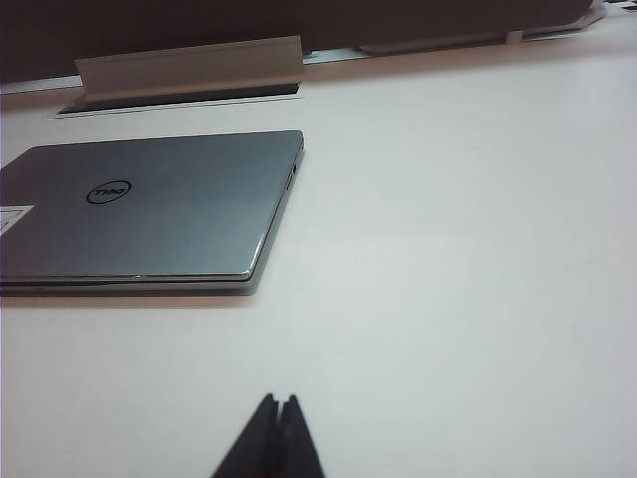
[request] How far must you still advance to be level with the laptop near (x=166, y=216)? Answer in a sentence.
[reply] For the fingertips to be even with the laptop near (x=166, y=216), the arm must advance 10.2 in.
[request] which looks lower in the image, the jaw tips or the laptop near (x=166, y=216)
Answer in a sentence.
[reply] In the image, the jaw tips appear lower than the laptop near (x=166, y=216).
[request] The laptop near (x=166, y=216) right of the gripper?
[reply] No.
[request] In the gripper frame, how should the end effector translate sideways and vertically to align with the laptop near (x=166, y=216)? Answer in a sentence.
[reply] To line the gripper up with the laptop near (x=166, y=216) in its own frame, it should move 4.9 in to the left and 3.8 in down.
